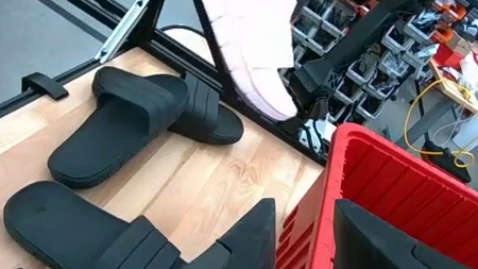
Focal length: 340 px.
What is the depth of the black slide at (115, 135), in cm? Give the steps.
Physical span ≈ 17.4 cm
Edge pixels: (86, 187), (146, 80)
Apparent span = sqrt((146 - 86)^2 + (187 - 80)^2) = 123 px
Depth = focal length * physical span / apparent span = 340 * 17.4 / 123 = 48.1 cm
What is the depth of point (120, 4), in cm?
74.9
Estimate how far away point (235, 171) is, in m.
0.613
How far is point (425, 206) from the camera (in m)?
0.534
